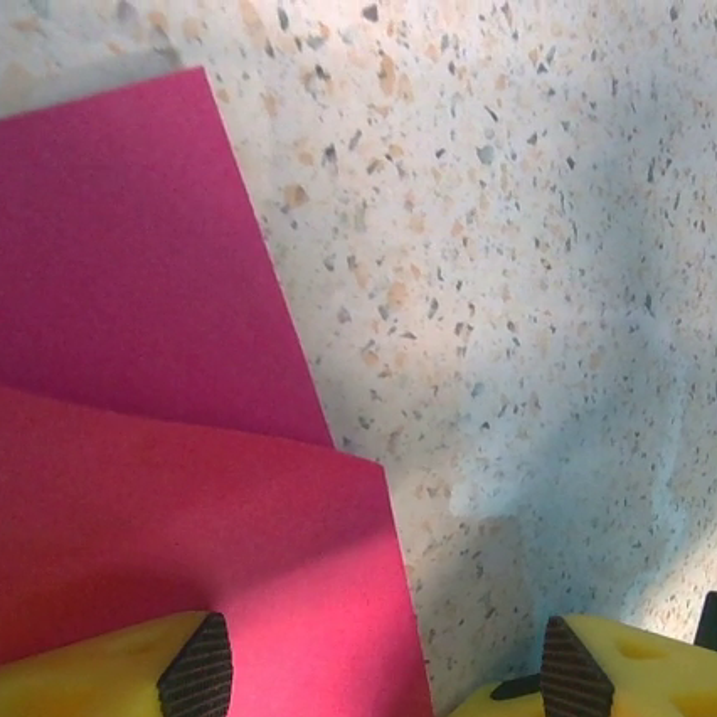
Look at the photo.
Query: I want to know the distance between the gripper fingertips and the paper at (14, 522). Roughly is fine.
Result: about 5 cm
